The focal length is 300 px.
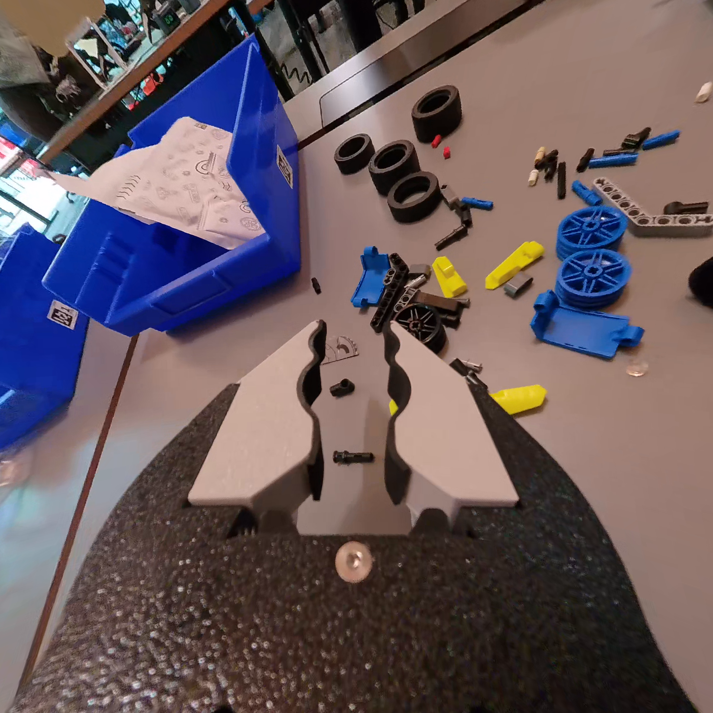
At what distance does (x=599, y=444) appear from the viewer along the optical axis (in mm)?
136

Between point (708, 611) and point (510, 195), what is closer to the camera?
point (708, 611)

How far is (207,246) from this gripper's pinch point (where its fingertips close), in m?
0.326

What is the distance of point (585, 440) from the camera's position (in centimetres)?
13.9

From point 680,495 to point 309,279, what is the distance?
10.35 inches

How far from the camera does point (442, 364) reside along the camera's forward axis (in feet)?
0.343

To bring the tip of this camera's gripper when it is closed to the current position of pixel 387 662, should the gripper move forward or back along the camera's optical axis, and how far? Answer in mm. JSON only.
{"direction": "back", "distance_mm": 113}

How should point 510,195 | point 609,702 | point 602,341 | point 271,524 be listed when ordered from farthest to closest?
point 510,195, point 602,341, point 271,524, point 609,702

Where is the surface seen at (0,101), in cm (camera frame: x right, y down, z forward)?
(-175.8, -126.1, 147.8)

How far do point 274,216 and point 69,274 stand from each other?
20.4 cm

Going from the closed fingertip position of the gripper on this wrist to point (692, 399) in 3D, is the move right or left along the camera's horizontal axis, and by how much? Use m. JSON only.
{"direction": "right", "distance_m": 0.145}

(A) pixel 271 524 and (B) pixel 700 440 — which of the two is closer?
(A) pixel 271 524

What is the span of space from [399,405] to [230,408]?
5.7 cm

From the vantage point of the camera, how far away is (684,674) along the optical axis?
10.1cm

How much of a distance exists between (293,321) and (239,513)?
21.0cm

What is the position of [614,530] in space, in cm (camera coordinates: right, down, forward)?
(10.6, 7.1, 12.2)

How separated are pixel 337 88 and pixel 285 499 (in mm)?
549

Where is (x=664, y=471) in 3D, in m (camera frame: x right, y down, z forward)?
(0.127, 0.047, 0.124)

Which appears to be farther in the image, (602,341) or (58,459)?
(58,459)

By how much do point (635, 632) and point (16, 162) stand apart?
19.226ft

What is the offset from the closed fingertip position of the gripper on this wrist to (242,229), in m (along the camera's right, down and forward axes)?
(-0.105, -0.102, 0.122)

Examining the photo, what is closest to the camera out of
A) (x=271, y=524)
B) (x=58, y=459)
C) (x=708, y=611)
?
(x=271, y=524)

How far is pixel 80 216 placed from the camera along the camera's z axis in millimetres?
304

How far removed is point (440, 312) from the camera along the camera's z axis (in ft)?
0.639

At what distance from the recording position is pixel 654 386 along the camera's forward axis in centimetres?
13.7

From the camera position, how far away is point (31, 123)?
5.065 ft

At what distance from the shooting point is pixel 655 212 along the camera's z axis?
0.169 meters
